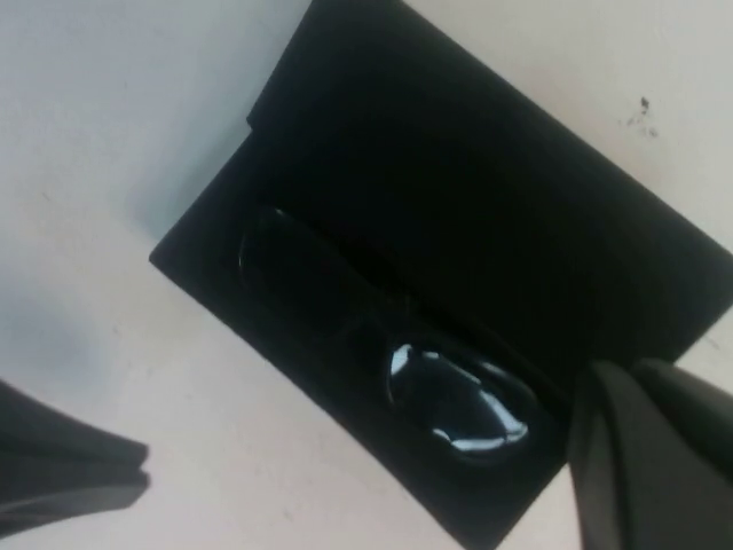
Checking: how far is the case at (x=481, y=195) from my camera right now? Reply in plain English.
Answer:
About 23.2 centimetres from the camera.
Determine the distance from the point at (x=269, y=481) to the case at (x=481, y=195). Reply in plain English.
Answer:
I get 14.5 centimetres.
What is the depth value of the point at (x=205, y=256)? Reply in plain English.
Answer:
Depth: 26.0 centimetres.
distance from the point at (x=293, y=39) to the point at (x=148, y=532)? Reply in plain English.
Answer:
I'd say 20.6 centimetres.
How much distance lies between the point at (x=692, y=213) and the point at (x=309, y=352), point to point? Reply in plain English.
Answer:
That's roughly 15.6 centimetres.
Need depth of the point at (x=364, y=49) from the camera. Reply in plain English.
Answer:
Maybe 23.8 centimetres.
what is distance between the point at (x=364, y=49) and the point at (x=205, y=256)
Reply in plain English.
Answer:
Approximately 9.5 centimetres.
